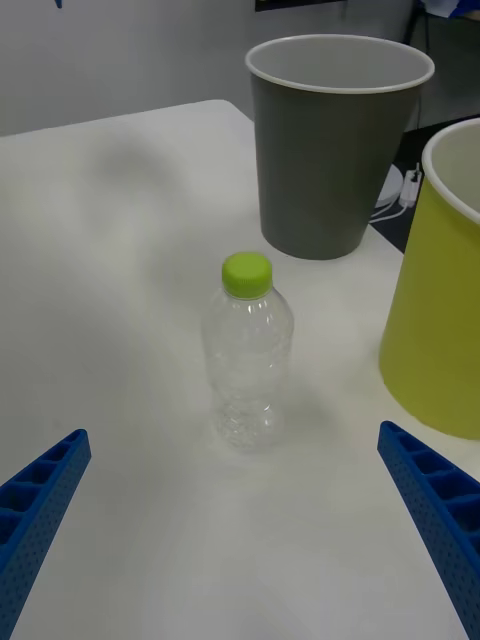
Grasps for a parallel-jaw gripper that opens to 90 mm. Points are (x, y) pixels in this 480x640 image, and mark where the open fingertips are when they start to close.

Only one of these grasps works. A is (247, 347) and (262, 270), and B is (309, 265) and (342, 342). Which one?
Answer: A

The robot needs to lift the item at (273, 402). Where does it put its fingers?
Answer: [[198, 318], [274, 277]]

